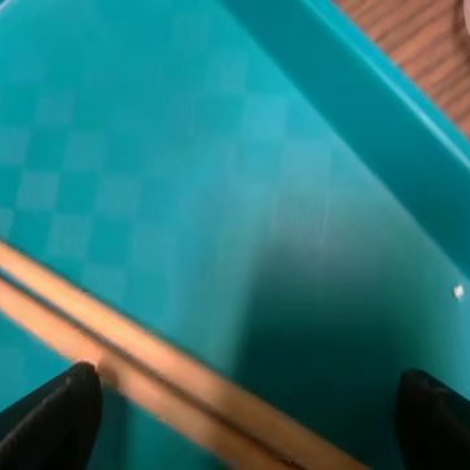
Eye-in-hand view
<question>From the gripper's perspective, how far above or below its aim is the chopsticks located at (80, 320) in centimetres?</question>
<answer>You need 0.3cm up.</answer>
<question>which way to nudge the arm for the chopsticks located at (80, 320), left or right</question>
<answer>From what I can see, left.</answer>
<question>Report the distance the chopsticks located at (80, 320) lies ahead of the fingertips along the gripper's heading. Answer in centimetres.</question>
<answer>Estimated 2.0cm.</answer>
